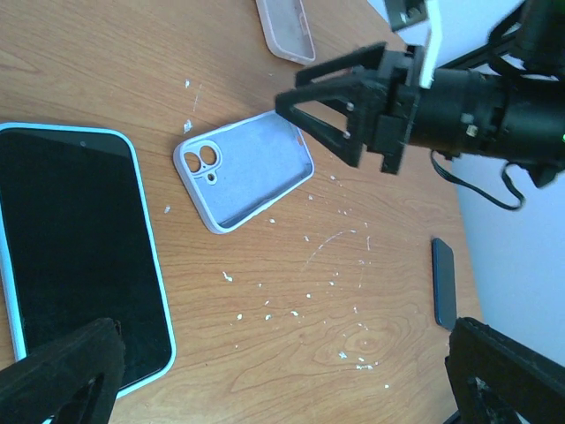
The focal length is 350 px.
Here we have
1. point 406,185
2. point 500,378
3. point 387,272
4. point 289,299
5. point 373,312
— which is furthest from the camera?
point 406,185

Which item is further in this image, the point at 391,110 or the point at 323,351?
the point at 323,351

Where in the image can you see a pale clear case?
(287,30)

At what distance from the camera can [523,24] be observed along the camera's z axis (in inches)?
8.24

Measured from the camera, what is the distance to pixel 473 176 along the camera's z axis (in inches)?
30.74

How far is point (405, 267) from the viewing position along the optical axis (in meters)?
0.49

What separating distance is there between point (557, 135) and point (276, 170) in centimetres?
21.1

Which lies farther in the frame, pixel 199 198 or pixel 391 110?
pixel 199 198

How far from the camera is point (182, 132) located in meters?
0.26

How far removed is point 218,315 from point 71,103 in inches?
6.65

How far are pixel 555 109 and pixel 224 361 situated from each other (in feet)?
0.90

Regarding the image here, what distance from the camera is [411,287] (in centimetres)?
49.4

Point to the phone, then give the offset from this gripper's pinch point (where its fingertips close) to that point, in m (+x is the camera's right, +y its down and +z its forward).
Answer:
(444, 284), offset (0.272, 0.084, 0.474)

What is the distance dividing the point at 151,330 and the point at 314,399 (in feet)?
0.58

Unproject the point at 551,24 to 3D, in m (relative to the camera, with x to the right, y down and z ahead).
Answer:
(0.155, -0.108, 0.196)

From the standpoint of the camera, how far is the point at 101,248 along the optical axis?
191 mm

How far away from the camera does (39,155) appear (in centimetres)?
17.9

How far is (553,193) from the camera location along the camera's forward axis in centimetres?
67.6

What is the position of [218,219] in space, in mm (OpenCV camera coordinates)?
(-47, 5, 266)
